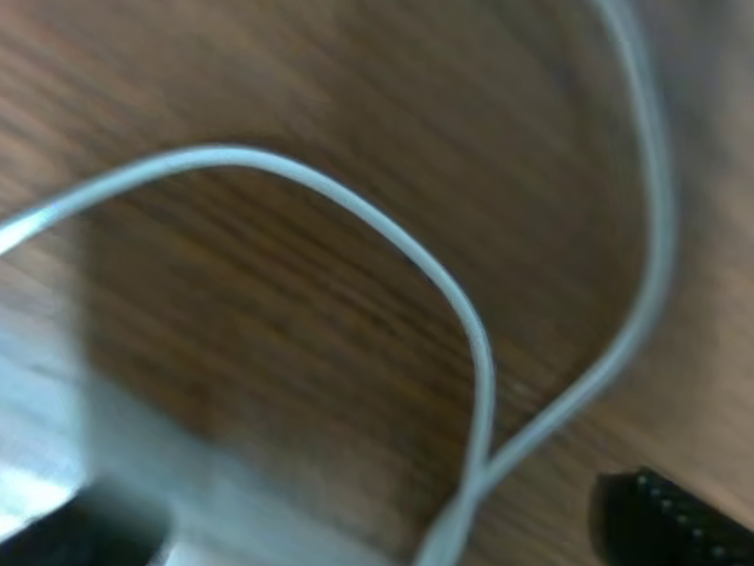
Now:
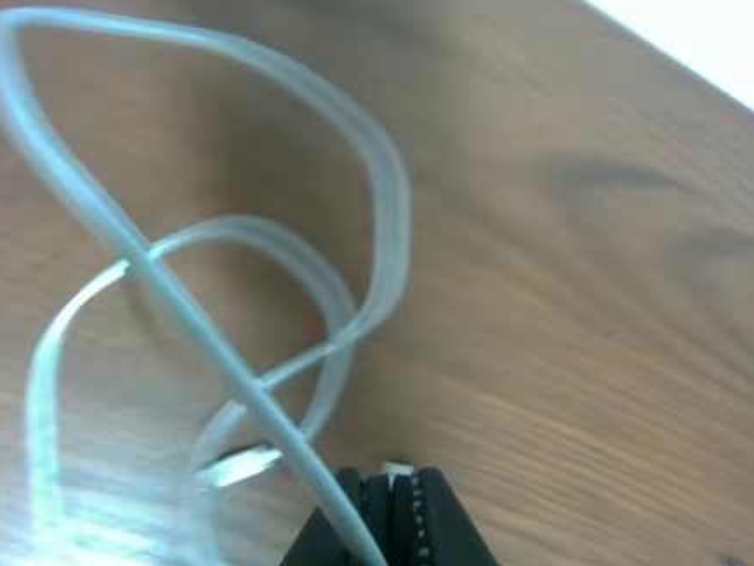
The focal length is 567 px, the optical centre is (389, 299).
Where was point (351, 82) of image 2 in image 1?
out of view
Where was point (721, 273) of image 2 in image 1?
out of view
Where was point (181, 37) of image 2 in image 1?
out of view
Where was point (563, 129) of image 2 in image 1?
out of view
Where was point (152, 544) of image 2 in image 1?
out of view
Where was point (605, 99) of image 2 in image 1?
out of view
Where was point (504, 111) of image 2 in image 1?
out of view
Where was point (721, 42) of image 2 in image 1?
out of view
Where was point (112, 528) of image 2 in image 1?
out of view
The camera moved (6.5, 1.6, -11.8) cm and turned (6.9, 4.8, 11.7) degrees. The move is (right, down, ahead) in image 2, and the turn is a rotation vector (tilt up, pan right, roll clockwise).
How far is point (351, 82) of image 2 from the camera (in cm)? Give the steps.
Same point in image 1: out of view, so can't triangulate
Estimated depth ≈ 24.9 cm
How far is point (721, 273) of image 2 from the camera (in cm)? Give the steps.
Same point in image 1: out of view, so can't triangulate
Estimated depth ≈ 31.2 cm
